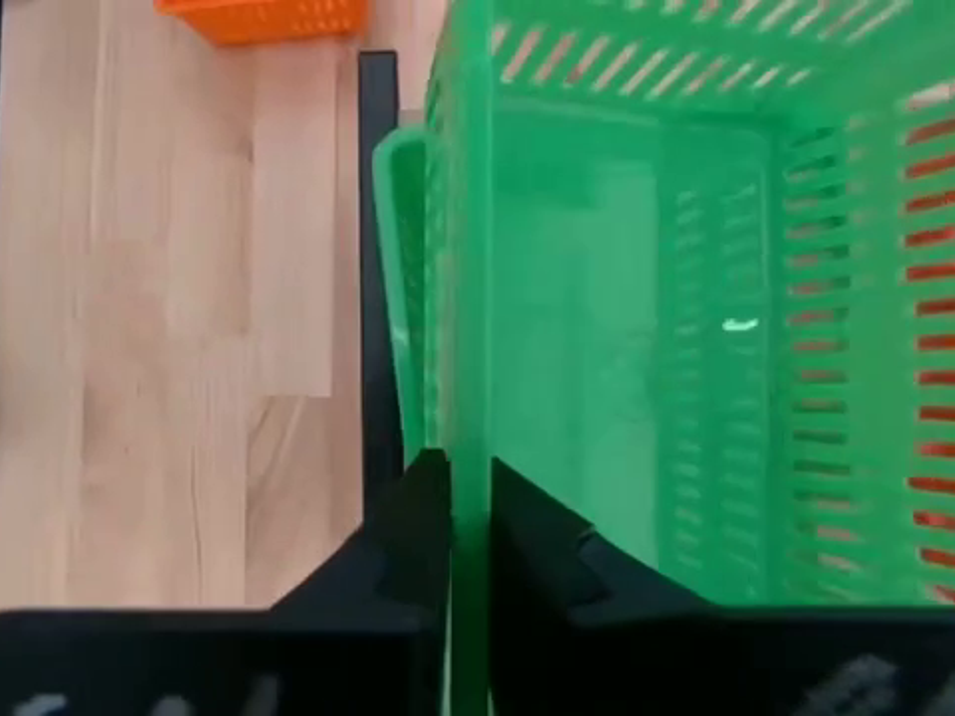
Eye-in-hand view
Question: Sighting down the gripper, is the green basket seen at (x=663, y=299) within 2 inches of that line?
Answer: no

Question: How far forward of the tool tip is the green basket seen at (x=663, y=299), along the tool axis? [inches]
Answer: 4.0 inches

